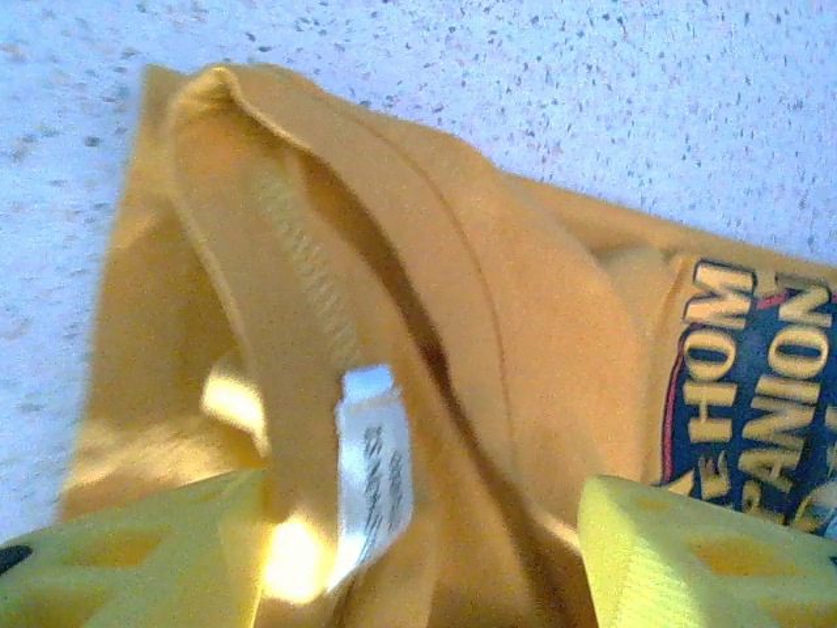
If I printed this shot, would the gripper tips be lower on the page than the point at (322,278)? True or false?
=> True
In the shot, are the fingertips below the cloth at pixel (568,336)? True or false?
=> True
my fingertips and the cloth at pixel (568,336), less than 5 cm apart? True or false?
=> False
